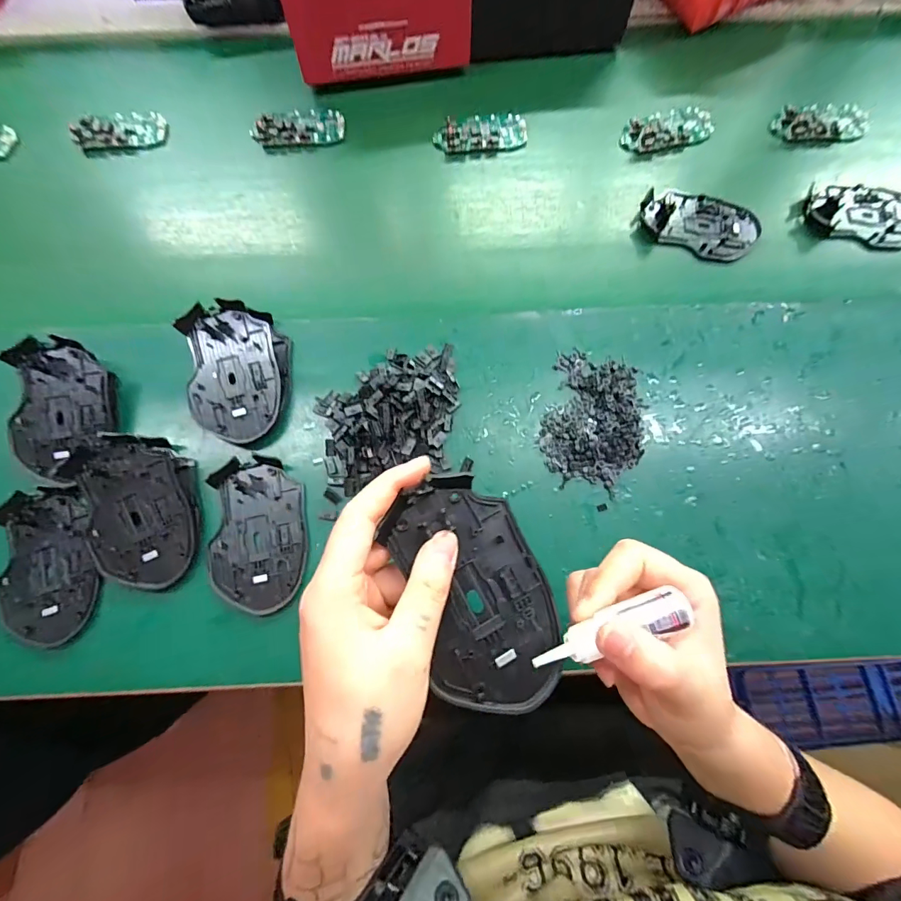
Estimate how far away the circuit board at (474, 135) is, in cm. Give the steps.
Endpoints: (431, 139), (527, 131)
Physical span ≈ 10.2 cm
Span in pixels = √((527 - 431)² + (139 - 131)²) = 96 px
Focal length ≈ 420 px
Distance from the camera = focal length · physical span / span in pixels = 420 · 10.2 / 96 = 44.6 cm
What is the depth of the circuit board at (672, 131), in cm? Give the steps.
Endpoints: (619, 142), (712, 120)
Physical span ≈ 10.3 cm
Span in pixels = √((712 - 619)² + (142 - 120)²) = 96 px
Distance from the camera = focal length · physical span / span in pixels = 420 · 10.3 / 96 = 45.1 cm
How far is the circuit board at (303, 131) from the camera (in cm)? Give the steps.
Endpoints: (250, 131), (345, 126)
Physical span ≈ 10.2 cm
Span in pixels = √((345 - 250)² + (131 - 126)²) = 95 px
Distance from the camera = focal length · physical span / span in pixels = 420 · 10.2 / 95 = 45.1 cm
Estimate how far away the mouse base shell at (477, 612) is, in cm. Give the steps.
Endpoints: (430, 475), (518, 714)
Physical span ≈ 12.6 cm
Span in pixels = √((518 - 430)² + (714 - 475)²) = 255 px
Distance from the camera = focal length · physical span / span in pixels = 420 · 12.6 / 255 = 20.8 cm
